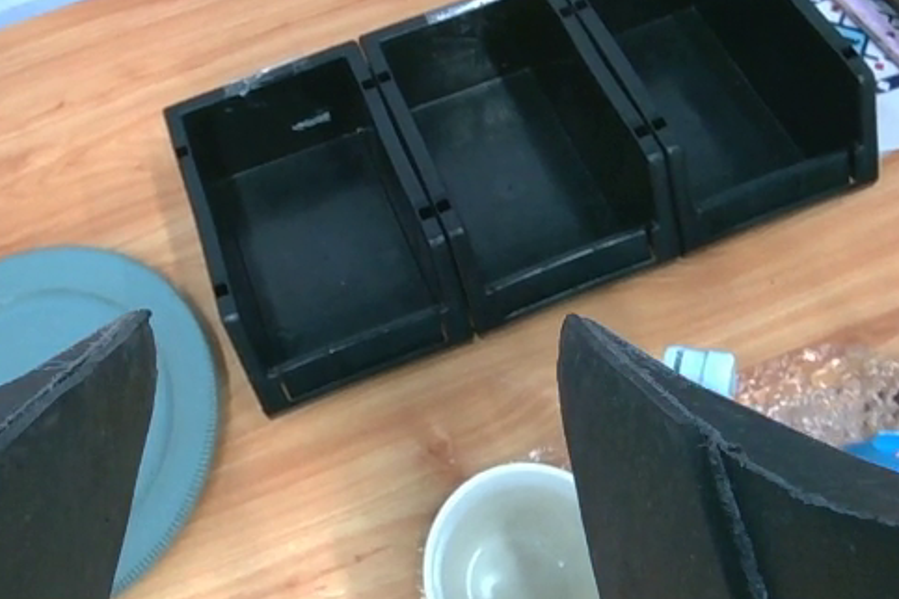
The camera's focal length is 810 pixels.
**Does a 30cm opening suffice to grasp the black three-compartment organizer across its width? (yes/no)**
yes

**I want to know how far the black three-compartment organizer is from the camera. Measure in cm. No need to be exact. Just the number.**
51

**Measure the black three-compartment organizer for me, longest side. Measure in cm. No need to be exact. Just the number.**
36

